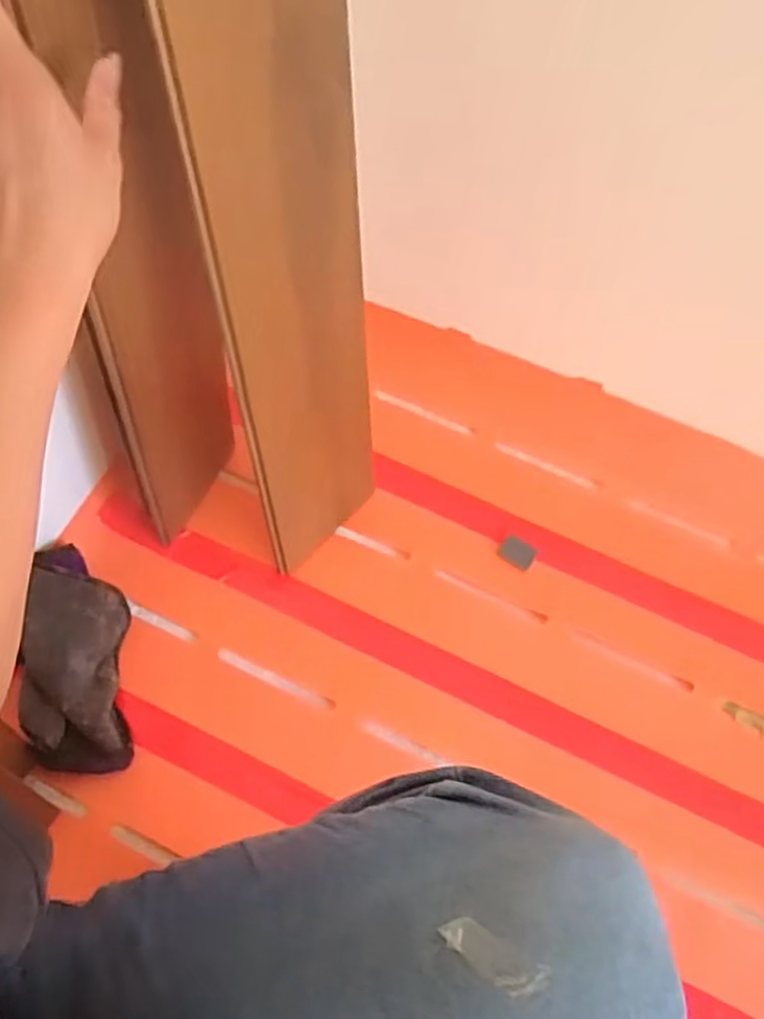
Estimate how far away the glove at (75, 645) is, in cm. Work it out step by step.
Edges: (71, 544), (77, 775)
True span ~ 23.7 cm
Span in pixels = sqrt((77 - 71)**2 + (775 - 544)**2) = 231 px
Focal length ~ 780 px
Distance from the camera = focal length * true span / span in pixels = 780 * 23.7 / 231 = 80.0 cm
